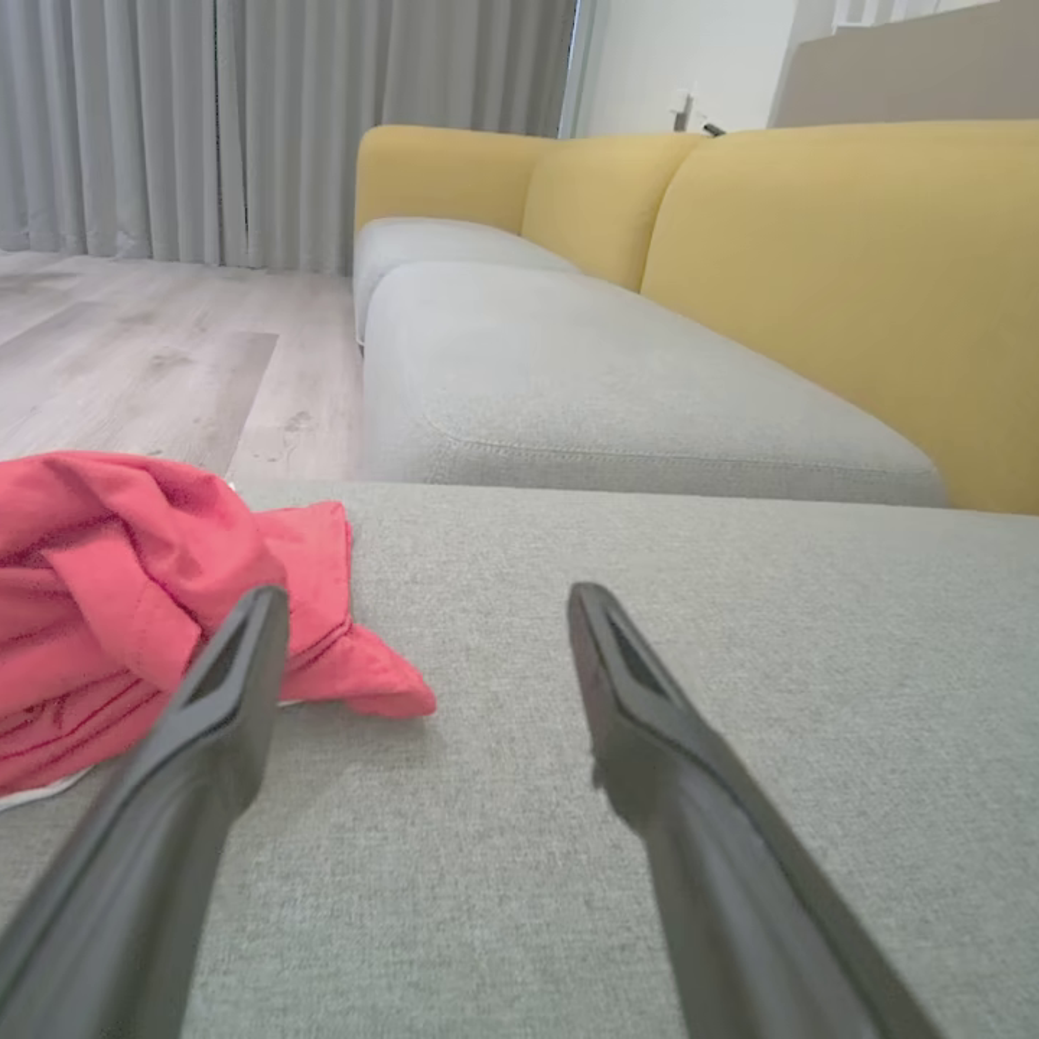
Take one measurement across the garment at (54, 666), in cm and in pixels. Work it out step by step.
Real size ≈ 9.2 cm
Edges: (7, 460), (80, 778)
Size in pixels = √((80 - 7)² + (778 - 460)²) = 326 px
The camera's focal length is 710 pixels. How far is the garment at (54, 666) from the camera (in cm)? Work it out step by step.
Depth = focal length × real size / size in pixels = 710 × 9.2 / 326 = 20.0 cm
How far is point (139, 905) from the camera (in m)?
0.061
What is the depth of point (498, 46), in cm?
310.1
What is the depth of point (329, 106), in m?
3.154
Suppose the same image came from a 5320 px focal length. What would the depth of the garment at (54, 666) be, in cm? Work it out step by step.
Depth = focal length × real size / size in pixels = 5320 × 9.2 / 326 = 150.1 cm
